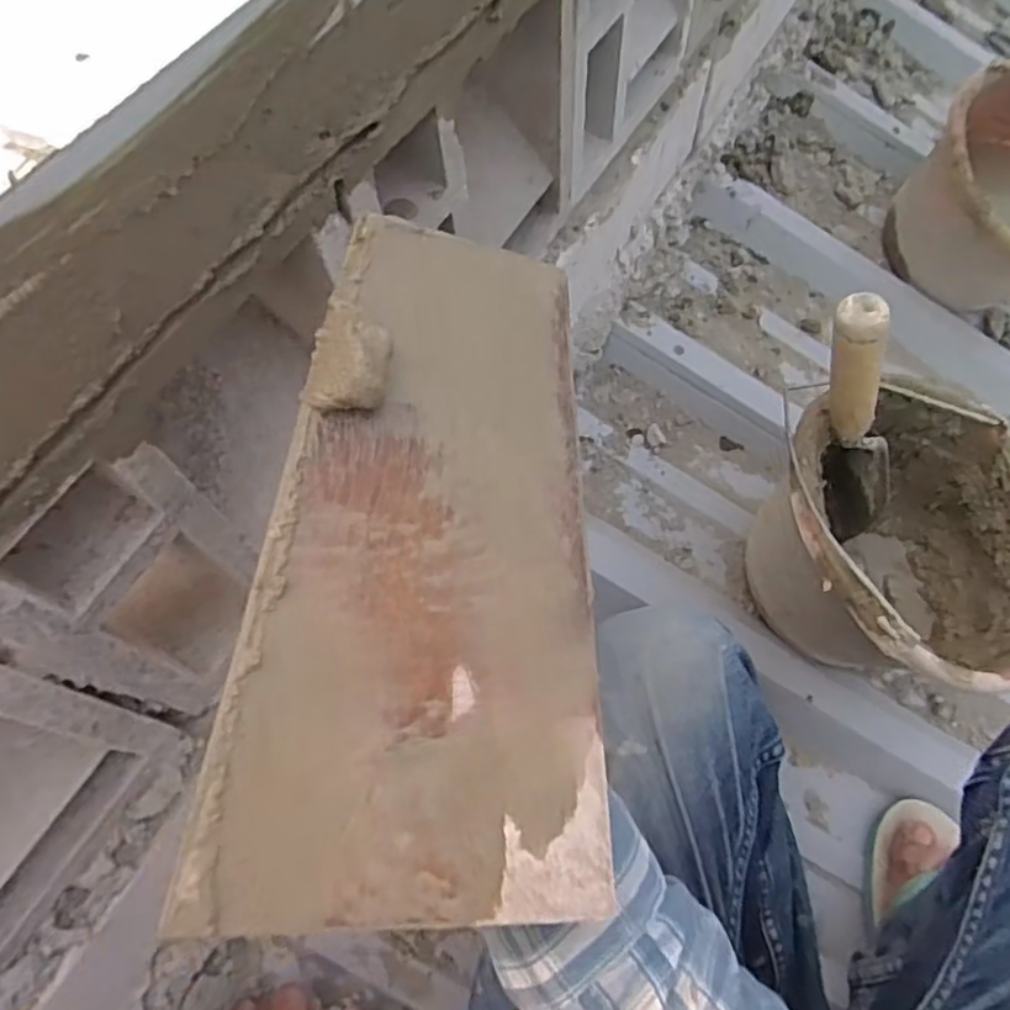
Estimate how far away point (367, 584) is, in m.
0.237
